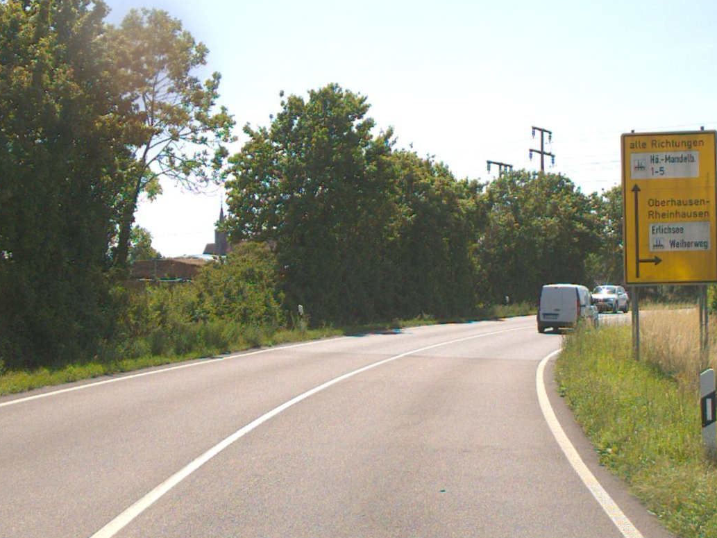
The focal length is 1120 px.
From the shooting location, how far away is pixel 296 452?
10.8 metres

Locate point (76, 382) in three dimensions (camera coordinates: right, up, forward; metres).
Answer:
(-4.47, -1.71, 17.65)

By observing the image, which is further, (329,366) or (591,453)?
(329,366)

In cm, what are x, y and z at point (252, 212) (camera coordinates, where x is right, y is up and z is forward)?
(-404, 204, 4257)

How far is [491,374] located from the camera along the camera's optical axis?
2195 cm

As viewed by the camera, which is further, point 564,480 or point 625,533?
point 564,480

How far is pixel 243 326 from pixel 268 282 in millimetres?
8891

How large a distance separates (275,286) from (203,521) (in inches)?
1204

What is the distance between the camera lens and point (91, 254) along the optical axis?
24272 mm

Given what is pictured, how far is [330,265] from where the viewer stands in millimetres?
43465

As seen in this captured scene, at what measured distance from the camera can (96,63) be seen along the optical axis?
72.9 ft

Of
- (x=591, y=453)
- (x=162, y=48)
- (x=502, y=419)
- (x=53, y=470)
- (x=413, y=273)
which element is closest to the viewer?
(x=53, y=470)

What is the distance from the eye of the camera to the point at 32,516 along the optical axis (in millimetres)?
7558

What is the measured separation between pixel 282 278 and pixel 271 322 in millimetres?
10193

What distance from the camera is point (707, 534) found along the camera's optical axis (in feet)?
23.6

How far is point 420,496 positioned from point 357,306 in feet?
121

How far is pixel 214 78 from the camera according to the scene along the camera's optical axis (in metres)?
29.1

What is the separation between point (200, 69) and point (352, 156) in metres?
12.7

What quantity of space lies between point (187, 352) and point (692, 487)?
18.0m

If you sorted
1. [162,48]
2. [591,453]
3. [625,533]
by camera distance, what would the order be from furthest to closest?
1. [162,48]
2. [591,453]
3. [625,533]

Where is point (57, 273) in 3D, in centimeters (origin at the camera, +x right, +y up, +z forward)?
(-623, -8, 2316)

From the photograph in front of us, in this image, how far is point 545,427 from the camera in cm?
1321

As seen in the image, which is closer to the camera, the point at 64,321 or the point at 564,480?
the point at 564,480
